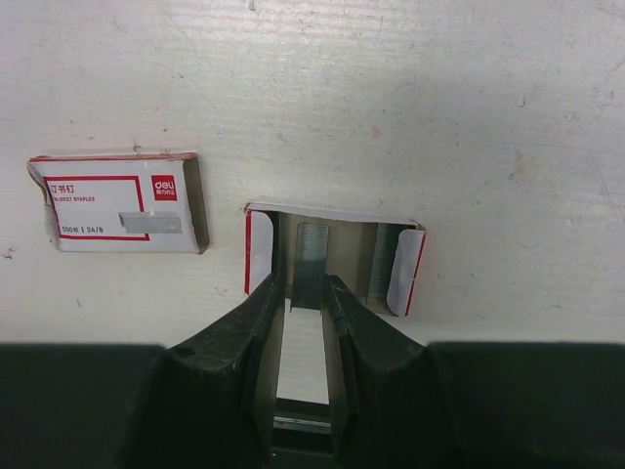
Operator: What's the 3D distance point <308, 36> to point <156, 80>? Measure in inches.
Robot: 2in.
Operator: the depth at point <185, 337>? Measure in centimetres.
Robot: 19cm.
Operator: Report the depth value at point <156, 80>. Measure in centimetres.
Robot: 14cm.
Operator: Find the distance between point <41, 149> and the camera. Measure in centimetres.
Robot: 16cm.
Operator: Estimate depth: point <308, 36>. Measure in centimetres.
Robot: 13cm.
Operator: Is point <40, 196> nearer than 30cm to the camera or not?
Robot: Yes.
